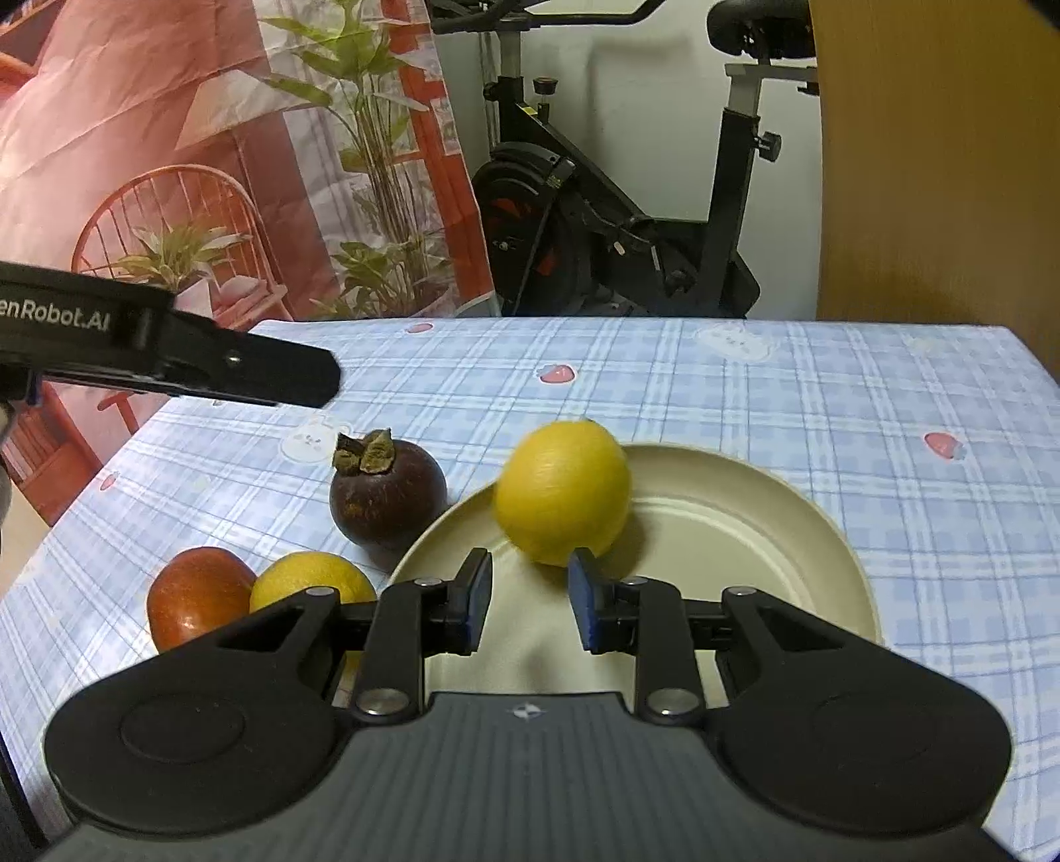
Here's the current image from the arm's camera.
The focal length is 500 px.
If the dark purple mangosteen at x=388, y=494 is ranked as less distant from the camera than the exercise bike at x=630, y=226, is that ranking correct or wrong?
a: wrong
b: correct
b
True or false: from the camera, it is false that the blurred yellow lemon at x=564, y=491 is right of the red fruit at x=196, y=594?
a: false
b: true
a
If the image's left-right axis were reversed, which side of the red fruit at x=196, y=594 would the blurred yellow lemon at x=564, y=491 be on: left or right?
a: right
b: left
b
